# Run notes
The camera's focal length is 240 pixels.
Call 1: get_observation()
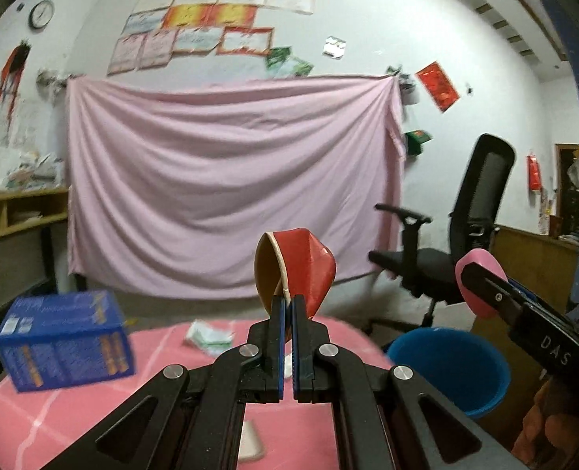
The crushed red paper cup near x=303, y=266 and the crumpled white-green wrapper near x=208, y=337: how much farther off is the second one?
0.187 m
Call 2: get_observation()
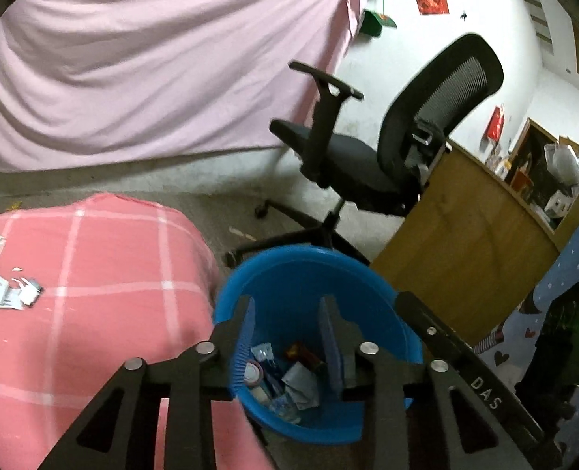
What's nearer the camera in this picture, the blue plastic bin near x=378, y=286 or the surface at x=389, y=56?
the blue plastic bin near x=378, y=286
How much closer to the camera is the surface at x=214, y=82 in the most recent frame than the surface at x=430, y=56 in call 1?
0.390 m
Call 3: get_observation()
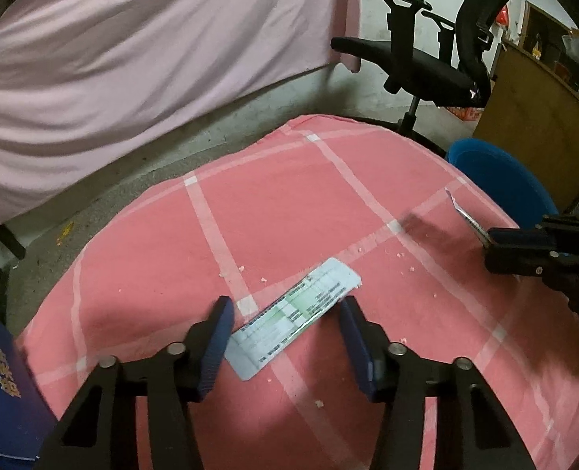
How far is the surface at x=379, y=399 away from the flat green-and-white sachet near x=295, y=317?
0.050 m
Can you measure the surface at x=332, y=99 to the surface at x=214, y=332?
1.254 m
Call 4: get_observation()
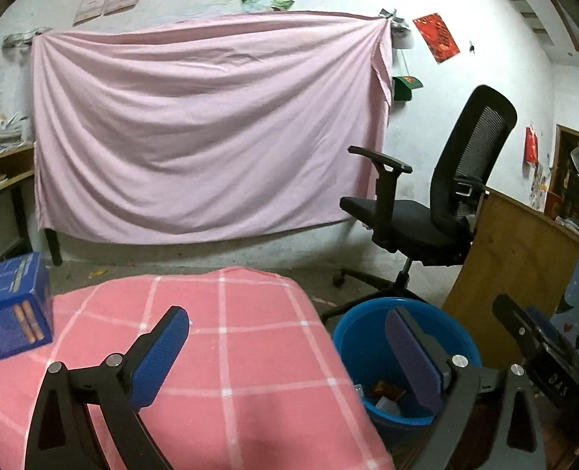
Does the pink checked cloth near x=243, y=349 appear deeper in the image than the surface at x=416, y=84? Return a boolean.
false
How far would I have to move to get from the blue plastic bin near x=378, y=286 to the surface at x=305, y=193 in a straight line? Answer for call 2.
1.069 m
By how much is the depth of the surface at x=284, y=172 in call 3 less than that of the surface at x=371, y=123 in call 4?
0.907 m
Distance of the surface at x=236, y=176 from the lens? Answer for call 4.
1.004 m
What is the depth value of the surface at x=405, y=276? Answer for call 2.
0.599 m
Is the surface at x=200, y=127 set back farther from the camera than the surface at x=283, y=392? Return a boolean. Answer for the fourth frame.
true
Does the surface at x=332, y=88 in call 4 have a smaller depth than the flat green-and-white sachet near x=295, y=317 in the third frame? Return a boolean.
false
